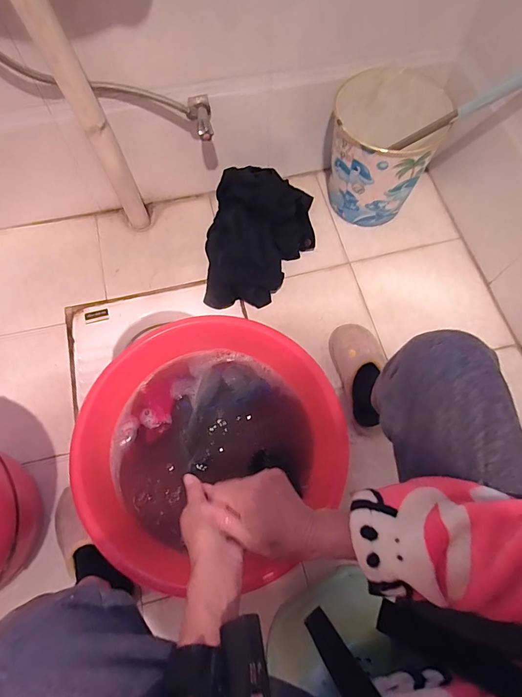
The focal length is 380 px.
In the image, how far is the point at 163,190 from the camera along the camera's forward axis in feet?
3.422

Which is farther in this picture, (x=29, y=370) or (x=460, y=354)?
(x=29, y=370)

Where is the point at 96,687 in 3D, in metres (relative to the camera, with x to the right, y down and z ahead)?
(-0.128, 0.264, 0.299)

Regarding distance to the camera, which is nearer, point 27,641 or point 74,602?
point 27,641

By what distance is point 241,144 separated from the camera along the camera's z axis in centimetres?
95.5

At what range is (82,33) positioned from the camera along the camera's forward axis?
0.673 metres

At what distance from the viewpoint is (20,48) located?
0.654 meters

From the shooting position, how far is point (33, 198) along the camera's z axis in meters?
0.968

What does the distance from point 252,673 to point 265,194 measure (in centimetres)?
78.1

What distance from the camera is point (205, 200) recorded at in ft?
3.419

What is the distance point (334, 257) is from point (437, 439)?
0.686m

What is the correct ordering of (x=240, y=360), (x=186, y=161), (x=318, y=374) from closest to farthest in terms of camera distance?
(x=318, y=374) < (x=240, y=360) < (x=186, y=161)

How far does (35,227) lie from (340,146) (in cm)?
79.6

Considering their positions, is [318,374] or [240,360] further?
[240,360]

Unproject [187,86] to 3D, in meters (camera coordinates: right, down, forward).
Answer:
(-0.151, -0.542, 0.797)

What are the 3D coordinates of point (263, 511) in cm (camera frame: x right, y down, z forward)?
(0.3, 16.5, 38.9)

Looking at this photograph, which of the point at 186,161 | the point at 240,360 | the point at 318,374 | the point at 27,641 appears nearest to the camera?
the point at 27,641

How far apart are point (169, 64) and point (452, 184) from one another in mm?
729

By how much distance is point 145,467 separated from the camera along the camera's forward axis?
2.446 feet

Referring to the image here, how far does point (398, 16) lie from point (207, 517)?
104.9cm

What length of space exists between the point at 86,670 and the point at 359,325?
0.772 metres

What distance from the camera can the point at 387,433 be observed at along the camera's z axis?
45.6 cm

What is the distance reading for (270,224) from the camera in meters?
0.870
